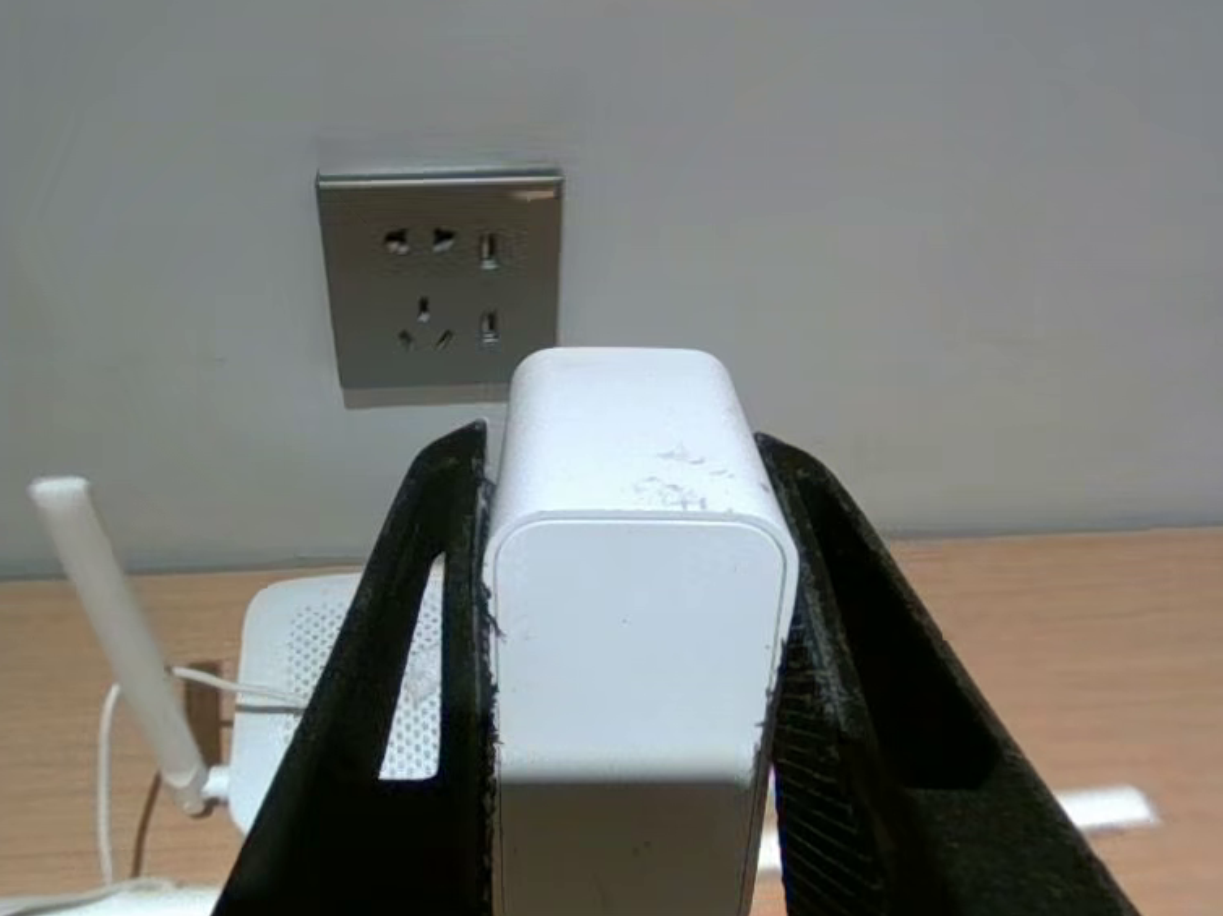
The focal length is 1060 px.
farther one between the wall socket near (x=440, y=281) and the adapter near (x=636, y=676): The wall socket.
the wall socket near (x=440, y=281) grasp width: 8.2 cm.
